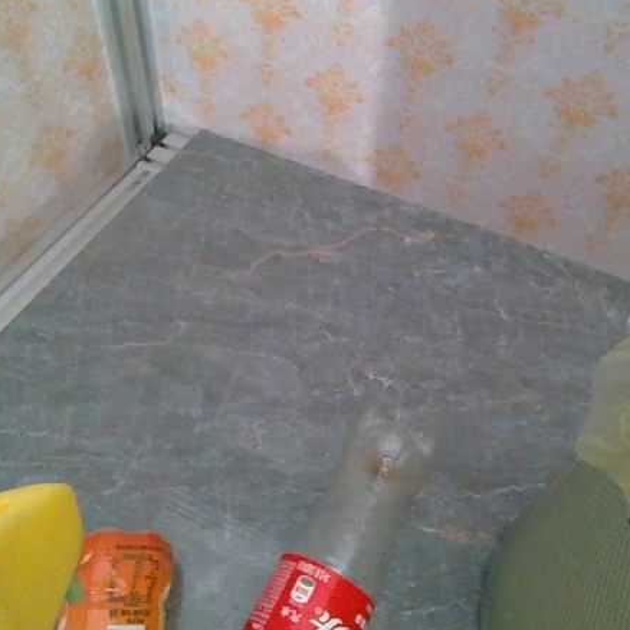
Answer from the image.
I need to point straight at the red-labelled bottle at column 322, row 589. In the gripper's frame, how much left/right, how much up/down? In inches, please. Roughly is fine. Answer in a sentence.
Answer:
The in-plane displacement from the gripper axis to the red-labelled bottle at column 322, row 589 amounts to 1 inch to the left and 8 inches down.
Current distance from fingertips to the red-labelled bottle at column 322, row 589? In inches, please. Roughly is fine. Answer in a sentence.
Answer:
The red-labelled bottle at column 322, row 589 sits 10 inches from the gripper's fingertips.
